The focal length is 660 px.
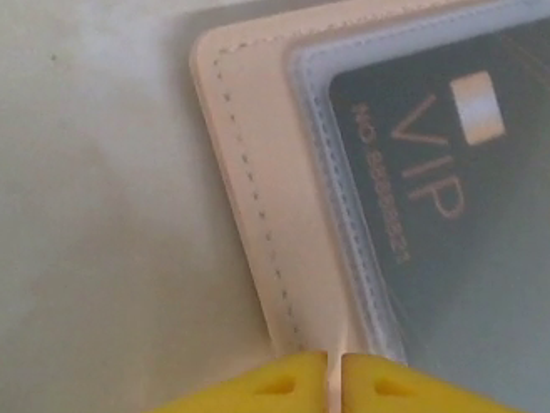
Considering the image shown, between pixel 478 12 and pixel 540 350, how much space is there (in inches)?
2.33

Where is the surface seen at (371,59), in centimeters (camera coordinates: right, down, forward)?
(1.6, -2.3, 10.3)

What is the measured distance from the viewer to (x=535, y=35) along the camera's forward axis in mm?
112

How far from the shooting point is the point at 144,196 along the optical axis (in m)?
0.096

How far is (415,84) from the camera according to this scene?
103 millimetres

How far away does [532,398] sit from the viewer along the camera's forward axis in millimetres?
108

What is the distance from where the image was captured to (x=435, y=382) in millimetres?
81

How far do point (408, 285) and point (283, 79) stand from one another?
3.7 cm

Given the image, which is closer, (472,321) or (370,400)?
(370,400)

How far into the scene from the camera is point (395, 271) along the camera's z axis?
101 millimetres

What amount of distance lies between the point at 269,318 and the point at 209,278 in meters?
0.011

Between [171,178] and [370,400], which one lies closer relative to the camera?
[370,400]

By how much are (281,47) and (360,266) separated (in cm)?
3.6

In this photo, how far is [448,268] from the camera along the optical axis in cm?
10.3

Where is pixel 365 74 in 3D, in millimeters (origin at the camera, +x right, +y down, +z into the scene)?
(14, -21, 102)

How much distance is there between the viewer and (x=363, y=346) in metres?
0.100

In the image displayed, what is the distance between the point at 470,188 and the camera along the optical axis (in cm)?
10.5

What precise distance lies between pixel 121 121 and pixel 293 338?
0.134 feet

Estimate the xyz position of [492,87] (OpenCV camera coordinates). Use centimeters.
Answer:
(3.7, -2.0, 10.8)

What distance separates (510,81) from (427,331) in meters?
0.045

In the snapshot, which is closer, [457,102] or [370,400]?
[370,400]
